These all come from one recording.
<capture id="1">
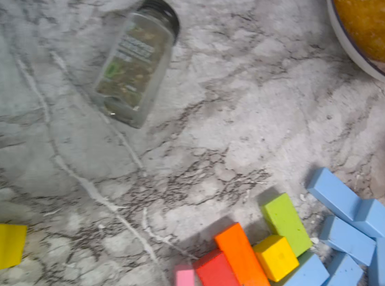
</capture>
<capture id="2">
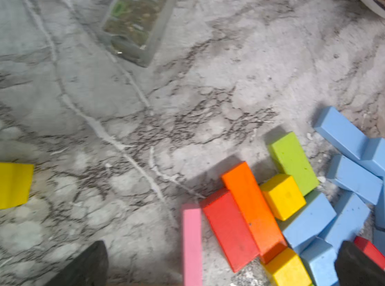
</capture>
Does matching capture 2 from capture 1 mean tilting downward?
Yes.
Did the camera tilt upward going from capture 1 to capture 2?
No.
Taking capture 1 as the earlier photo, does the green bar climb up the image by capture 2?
Yes.
